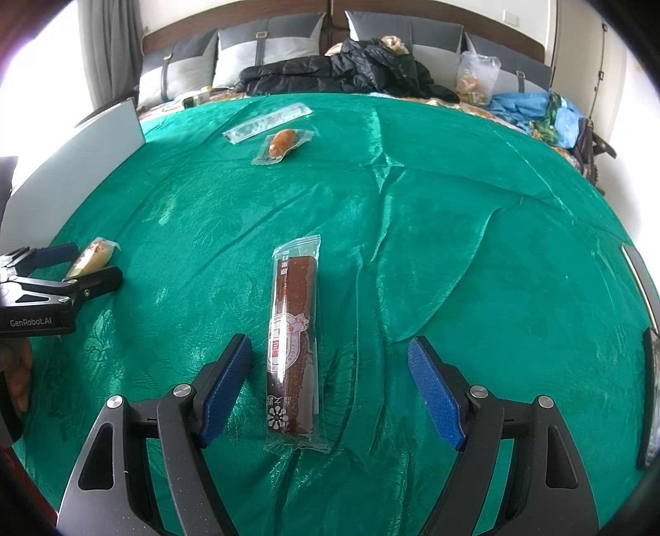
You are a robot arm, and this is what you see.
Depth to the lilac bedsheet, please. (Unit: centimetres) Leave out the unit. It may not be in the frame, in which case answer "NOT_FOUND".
NOT_FOUND
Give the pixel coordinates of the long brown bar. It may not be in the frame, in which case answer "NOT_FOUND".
294,342
